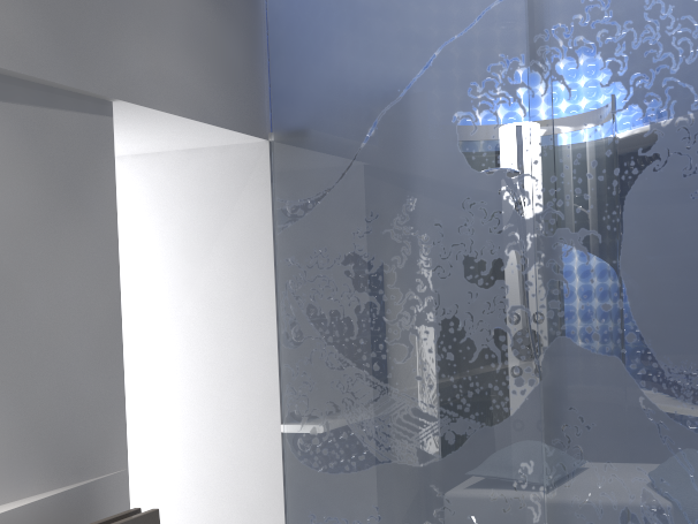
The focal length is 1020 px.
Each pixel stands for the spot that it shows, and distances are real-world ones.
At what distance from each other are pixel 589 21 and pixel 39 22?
176 centimetres

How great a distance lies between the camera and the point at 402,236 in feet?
12.2

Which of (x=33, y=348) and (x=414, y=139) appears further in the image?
(x=414, y=139)

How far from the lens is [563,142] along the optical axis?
3.47 meters

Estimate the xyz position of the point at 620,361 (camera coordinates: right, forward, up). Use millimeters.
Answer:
(911, 3378, -332)

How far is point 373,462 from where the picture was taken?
3.77 m

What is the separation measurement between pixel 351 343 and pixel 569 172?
102cm

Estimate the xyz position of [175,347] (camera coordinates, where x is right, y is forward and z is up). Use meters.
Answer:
(-0.70, 4.16, -0.35)

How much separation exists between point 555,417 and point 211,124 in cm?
156

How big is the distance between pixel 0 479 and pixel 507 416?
1.72m

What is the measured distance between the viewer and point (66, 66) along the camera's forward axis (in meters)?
2.87

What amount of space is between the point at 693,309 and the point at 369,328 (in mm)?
1171

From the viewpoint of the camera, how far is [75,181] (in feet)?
9.66

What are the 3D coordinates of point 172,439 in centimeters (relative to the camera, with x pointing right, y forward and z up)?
(-72, 416, -72)

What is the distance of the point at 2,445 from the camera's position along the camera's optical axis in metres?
2.63

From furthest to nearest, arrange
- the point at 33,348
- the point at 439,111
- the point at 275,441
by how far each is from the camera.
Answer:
the point at 275,441, the point at 439,111, the point at 33,348

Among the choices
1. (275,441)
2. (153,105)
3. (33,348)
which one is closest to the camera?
(33,348)

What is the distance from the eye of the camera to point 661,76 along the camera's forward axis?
3.34 m

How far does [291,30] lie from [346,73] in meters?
0.29

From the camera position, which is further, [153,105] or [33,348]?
[153,105]

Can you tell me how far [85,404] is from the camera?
293 cm

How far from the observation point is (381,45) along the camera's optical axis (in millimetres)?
3777

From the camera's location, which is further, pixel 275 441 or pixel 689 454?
pixel 275 441
